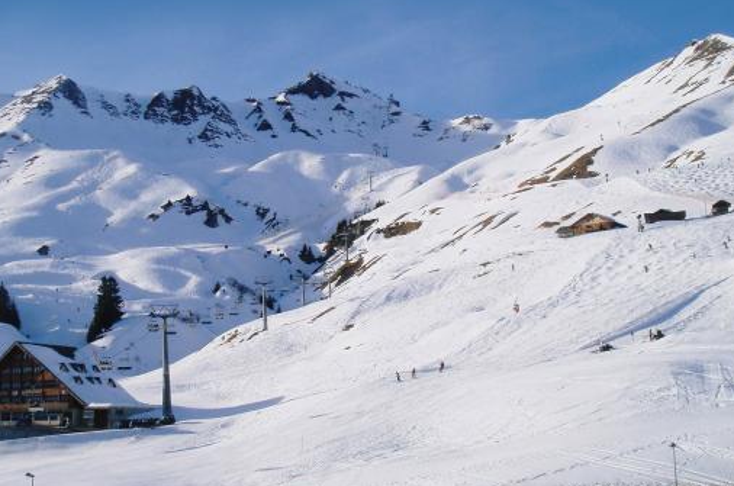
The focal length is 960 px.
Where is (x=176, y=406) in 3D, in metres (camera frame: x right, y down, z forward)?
(-13.29, 11.42, 66.44)

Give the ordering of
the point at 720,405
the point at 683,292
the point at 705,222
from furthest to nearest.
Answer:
the point at 705,222 > the point at 683,292 > the point at 720,405

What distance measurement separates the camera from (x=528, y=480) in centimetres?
2760

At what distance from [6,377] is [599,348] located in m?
40.3

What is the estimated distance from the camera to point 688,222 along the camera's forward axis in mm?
74237

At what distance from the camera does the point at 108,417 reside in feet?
206

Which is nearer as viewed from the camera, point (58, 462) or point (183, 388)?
point (58, 462)

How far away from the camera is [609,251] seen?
6839 cm

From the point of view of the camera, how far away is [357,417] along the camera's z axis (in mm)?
41986

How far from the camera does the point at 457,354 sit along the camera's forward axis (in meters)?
55.8

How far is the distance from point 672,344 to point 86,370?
132 feet

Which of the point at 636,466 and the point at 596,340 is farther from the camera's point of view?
the point at 596,340

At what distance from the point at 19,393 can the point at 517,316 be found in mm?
33743

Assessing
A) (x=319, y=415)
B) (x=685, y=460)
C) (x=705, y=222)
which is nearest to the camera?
(x=685, y=460)

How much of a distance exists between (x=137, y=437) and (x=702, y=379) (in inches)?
1186

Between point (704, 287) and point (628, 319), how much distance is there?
19.9 ft

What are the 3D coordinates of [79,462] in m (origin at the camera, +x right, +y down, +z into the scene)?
(-13.38, 10.18, 44.23)

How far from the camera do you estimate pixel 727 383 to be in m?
35.5

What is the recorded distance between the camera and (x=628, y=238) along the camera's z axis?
71.2 meters

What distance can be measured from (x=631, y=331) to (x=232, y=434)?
2178cm

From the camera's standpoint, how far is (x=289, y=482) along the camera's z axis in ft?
110

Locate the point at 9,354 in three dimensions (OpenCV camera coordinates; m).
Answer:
(-24.44, 7.64, 64.88)

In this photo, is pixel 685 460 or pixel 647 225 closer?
pixel 685 460
